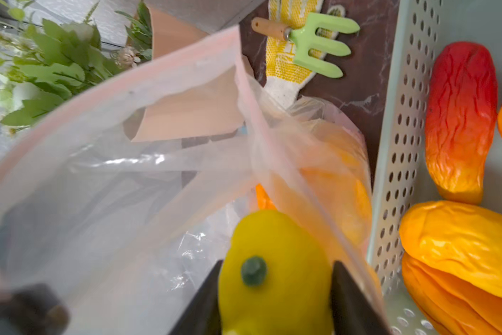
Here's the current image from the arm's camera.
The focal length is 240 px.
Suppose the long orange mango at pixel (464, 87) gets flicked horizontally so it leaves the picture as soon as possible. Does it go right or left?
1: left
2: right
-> 2
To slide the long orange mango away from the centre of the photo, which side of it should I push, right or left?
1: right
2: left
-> 2
